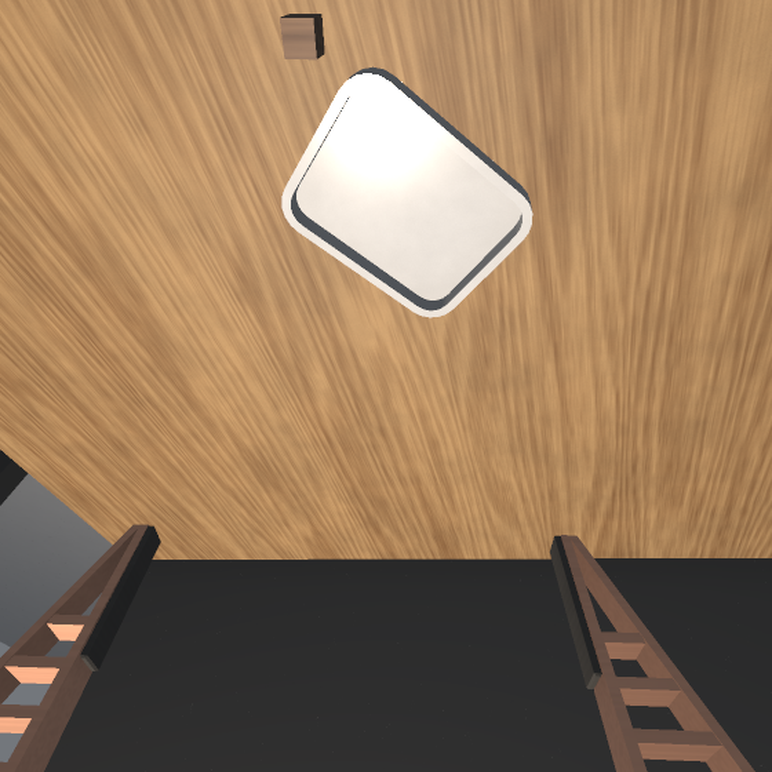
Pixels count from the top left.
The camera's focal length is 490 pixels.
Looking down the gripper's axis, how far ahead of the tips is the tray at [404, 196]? 28.2 cm
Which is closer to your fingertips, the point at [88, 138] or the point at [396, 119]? the point at [396, 119]
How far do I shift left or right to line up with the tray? right: 0.9 cm
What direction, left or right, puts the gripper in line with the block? left
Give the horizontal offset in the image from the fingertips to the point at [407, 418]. right: 1.6 cm
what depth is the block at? 26.4 cm
